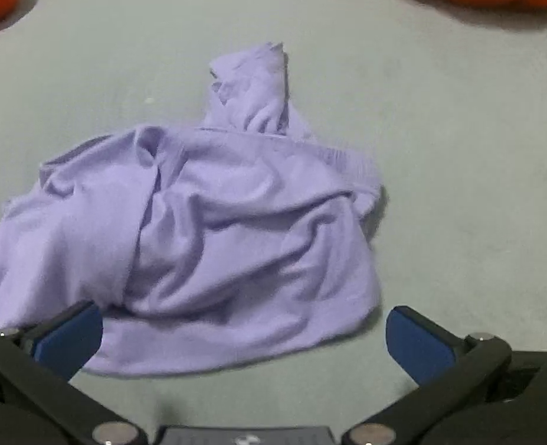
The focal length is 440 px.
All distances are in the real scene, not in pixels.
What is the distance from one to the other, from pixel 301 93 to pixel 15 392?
0.294 meters

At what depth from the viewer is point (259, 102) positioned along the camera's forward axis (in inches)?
11.41

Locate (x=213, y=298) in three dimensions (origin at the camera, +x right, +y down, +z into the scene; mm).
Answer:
(-27, 34, 193)

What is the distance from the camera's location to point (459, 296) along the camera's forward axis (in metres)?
0.211

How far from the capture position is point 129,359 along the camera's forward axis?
0.189 metres

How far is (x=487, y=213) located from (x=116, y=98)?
0.286 m

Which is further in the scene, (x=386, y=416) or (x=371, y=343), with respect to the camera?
(x=371, y=343)

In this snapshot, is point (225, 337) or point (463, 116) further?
point (463, 116)

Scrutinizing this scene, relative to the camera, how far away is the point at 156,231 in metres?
0.185

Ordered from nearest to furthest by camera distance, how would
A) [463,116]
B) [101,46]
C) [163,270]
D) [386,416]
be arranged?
[386,416] < [163,270] < [463,116] < [101,46]

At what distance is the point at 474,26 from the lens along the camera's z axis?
386 mm

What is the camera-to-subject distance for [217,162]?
20.9cm

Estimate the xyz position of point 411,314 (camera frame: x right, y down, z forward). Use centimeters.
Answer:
(4.1, 2.7, 12.3)

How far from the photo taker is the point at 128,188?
0.200 meters

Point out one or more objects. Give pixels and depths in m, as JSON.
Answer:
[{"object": "lilac garment", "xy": [183, 247], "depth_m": 0.189}, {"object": "grey bed cover", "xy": [507, 164], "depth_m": 0.267}]

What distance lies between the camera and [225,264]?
0.191 m

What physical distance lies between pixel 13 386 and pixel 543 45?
48.7 cm

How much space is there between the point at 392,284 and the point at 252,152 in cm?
9.7
